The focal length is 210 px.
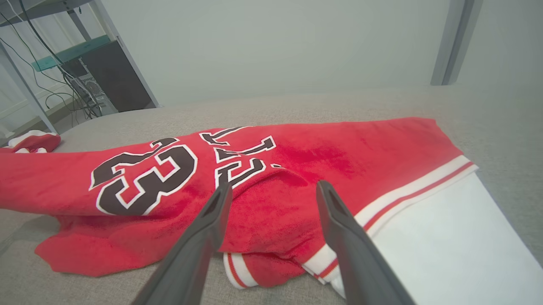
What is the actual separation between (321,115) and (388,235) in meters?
0.19

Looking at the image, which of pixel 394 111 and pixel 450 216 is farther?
pixel 394 111

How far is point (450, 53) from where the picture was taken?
0.48 meters

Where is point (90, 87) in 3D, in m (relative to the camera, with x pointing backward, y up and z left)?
(-1.222, 0.495, 1.066)

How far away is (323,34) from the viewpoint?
1.736 ft

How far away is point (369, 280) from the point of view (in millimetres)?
62

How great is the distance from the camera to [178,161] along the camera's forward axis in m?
0.17

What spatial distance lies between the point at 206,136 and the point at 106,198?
0.303ft

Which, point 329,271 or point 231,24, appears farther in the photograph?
point 231,24

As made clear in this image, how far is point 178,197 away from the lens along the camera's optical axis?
15.4cm

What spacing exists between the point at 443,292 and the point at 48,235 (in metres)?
0.36

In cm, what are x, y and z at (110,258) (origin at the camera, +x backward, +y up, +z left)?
(-17.7, -7.5, 13.7)

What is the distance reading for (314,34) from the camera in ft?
1.76

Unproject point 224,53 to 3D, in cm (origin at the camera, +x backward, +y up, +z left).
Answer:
(-63.2, 35.6, 14.0)

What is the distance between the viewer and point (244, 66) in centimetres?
64.4

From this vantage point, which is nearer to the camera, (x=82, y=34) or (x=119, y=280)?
(x=119, y=280)

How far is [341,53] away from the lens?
54.7cm

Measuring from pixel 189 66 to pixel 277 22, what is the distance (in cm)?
32.9

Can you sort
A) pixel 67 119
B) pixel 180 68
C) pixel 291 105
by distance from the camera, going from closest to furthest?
pixel 291 105 < pixel 180 68 < pixel 67 119

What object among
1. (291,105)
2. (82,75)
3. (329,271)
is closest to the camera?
(329,271)

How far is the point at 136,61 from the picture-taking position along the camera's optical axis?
735 mm

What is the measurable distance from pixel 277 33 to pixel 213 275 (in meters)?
0.60

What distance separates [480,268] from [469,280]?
0.039ft
